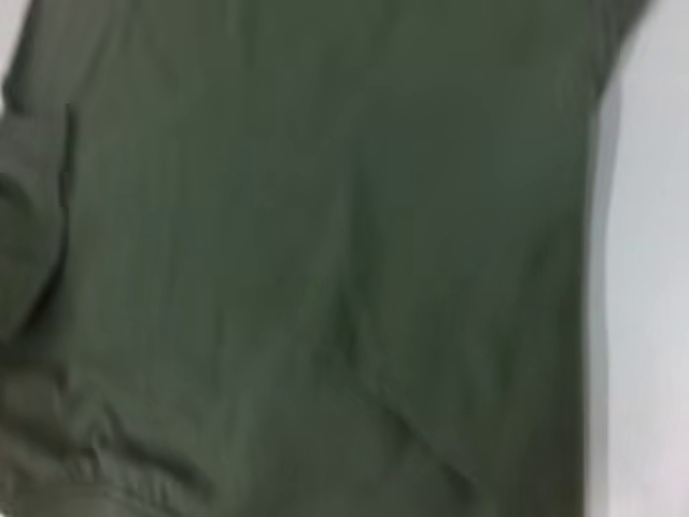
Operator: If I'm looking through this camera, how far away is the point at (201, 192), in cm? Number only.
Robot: 38.3
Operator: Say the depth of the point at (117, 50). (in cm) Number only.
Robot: 47.4
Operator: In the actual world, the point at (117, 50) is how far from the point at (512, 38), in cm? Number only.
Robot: 30.9
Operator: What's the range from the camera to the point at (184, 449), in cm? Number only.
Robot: 34.6
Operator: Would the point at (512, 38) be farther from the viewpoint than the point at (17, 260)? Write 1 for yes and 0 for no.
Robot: 0
